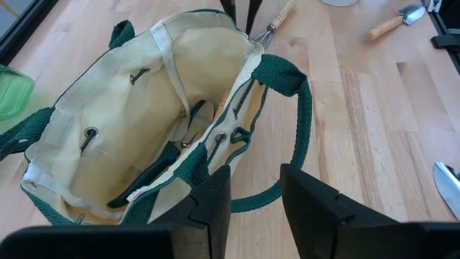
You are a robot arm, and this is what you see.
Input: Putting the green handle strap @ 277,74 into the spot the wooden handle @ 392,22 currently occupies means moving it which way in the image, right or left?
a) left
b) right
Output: b)
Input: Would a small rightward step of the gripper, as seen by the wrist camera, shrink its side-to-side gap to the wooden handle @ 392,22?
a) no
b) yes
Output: b)
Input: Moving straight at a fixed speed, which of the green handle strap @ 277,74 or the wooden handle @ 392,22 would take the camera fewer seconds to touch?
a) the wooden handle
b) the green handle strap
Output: b)
